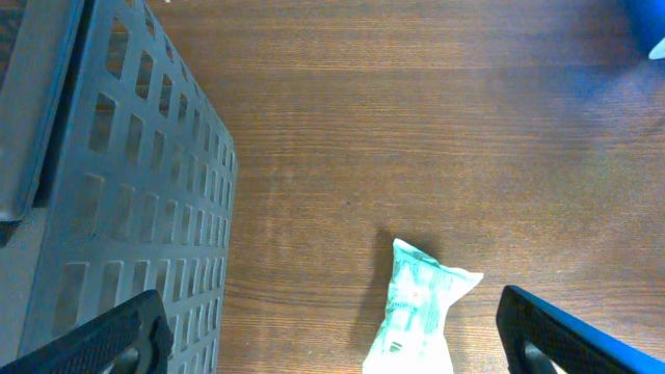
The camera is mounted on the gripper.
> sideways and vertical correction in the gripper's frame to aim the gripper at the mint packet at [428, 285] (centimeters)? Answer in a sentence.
The alignment correction needed for the mint packet at [428, 285] in the gripper's own frame is 8.7 centimeters right and 14.3 centimeters down.
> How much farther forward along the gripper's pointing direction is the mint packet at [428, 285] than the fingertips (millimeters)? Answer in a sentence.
Along where the gripper points, the separation between its tips and the mint packet at [428, 285] is 167 millimeters.
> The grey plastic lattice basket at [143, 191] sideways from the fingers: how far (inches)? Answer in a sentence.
To line the gripper up with the grey plastic lattice basket at [143, 191], it needs to move 4.0 inches left.
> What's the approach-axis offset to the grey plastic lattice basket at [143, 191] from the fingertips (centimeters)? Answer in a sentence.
The grey plastic lattice basket at [143, 191] lies ahead of the gripper tips, along the gripper axis, by 9.0 centimeters.
